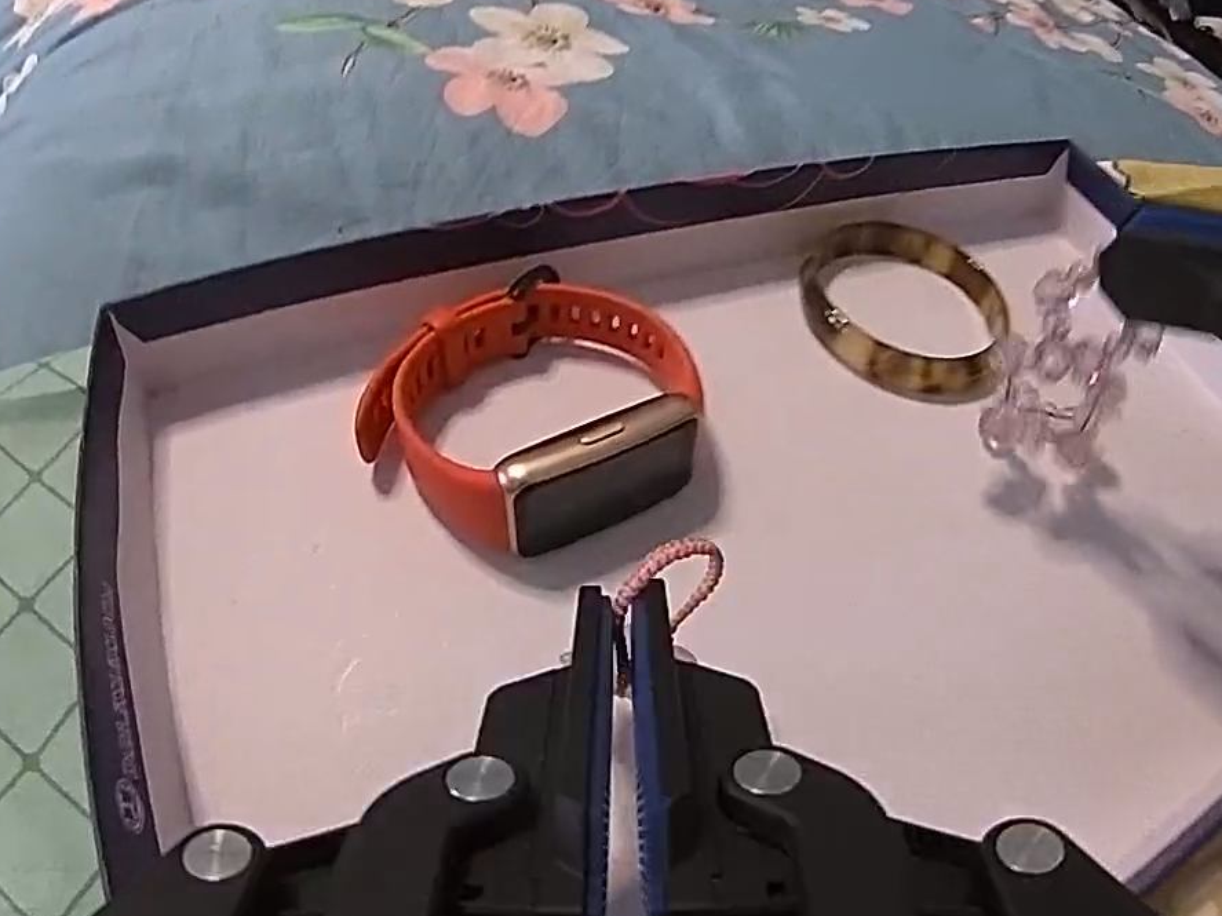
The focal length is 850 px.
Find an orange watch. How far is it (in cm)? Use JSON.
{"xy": [562, 489], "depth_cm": 15.7}
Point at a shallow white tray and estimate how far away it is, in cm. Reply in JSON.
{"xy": [991, 638], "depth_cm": 16.1}
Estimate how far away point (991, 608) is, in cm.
16.6
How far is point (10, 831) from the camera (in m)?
0.11
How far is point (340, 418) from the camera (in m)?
0.19
